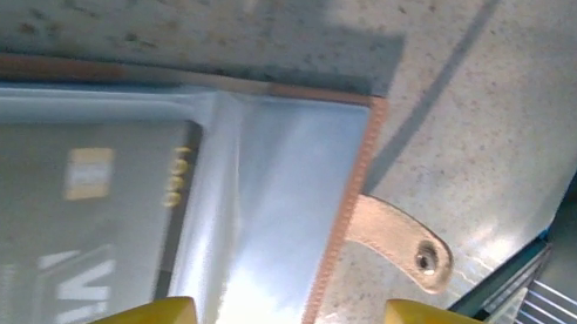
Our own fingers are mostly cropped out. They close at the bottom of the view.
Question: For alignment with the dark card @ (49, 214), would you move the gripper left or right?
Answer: left

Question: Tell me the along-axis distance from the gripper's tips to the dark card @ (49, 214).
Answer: 0.006 m

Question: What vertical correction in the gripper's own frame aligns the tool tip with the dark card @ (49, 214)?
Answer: up 0.022 m

